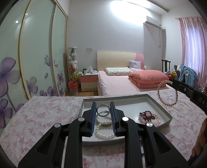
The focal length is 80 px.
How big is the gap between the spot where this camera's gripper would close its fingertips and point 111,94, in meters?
0.975

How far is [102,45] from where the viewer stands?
2086 millimetres

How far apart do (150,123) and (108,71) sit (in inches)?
75.13

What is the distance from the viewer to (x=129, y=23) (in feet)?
6.226

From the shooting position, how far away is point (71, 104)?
0.362 meters

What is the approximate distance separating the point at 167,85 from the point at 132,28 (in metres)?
1.981

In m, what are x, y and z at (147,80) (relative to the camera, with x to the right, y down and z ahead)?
(0.712, -0.051, 1.161)

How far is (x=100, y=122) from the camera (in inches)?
9.70

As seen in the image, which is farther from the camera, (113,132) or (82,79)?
(82,79)

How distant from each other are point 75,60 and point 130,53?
1618 mm

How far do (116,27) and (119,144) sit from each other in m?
2.575

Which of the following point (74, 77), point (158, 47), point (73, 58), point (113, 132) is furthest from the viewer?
point (158, 47)

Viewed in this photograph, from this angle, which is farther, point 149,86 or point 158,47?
point 158,47

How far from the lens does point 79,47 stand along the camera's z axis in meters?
2.019

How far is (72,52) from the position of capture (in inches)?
73.90

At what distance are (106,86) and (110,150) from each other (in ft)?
3.876

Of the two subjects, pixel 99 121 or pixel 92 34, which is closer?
pixel 99 121

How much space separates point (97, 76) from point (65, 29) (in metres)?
1.686

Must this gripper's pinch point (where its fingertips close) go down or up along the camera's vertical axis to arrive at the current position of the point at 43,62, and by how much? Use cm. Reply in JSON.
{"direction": "up", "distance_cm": 38.8}

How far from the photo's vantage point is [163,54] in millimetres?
2384

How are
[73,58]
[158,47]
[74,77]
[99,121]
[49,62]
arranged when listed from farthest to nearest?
[158,47]
[74,77]
[73,58]
[49,62]
[99,121]

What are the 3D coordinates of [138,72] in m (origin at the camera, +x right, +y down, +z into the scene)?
(0.652, -0.212, 1.373)

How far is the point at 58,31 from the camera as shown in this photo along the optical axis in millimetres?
1342

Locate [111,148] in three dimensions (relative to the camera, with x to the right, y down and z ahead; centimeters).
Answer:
(2.2, 17.6, 16.3)

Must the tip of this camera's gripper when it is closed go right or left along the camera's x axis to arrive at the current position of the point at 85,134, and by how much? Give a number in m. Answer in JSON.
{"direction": "left", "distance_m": 0.017}

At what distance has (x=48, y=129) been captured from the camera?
199 mm

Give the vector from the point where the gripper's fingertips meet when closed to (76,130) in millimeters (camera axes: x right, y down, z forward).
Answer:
(-24, 7, -71)
